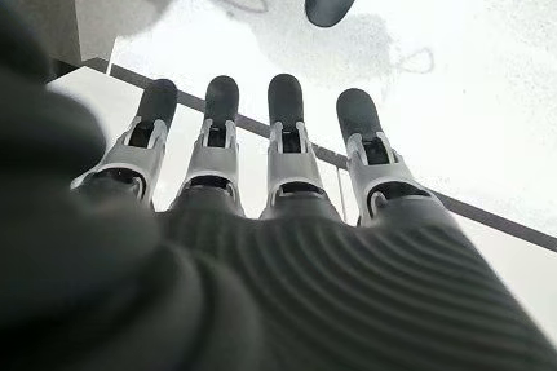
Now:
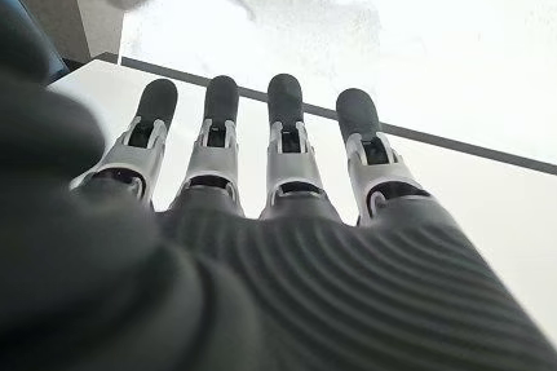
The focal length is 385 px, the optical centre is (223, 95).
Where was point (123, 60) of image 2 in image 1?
[114, 68]
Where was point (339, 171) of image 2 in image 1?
hidden
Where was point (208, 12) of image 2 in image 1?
[203, 32]
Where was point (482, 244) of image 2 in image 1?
hidden
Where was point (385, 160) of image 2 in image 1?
on the gripper
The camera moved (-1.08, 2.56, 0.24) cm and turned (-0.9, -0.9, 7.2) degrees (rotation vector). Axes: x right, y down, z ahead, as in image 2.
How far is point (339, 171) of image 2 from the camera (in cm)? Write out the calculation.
In image 1: hidden, so can't triangulate
Depth by eye ≈ 43.2 cm
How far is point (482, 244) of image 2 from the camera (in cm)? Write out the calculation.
In image 1: hidden, so can't triangulate
Depth by eye ≈ 36.3 cm
